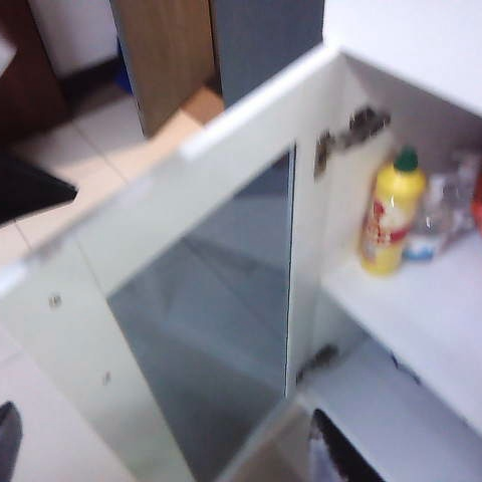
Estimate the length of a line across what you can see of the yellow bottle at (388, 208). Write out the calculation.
Physical size ~ 5.9 cm
Edge pixels: (370, 203), (413, 217)
Size in pixels = sqrt((413 - 370)**2 + (217 - 203)**2) = 45 px
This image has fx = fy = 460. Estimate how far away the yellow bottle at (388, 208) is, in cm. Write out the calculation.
Distance = focal length * physical size / size in pixels = 460 * 5.9 / 45 = 60.3 cm
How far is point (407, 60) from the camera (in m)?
0.380
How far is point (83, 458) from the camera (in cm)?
107.8
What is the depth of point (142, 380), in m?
0.476
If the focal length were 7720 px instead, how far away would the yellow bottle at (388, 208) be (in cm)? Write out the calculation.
Distance = focal length * physical size / size in pixels = 7720 * 5.9 / 45 = 1012.2 cm
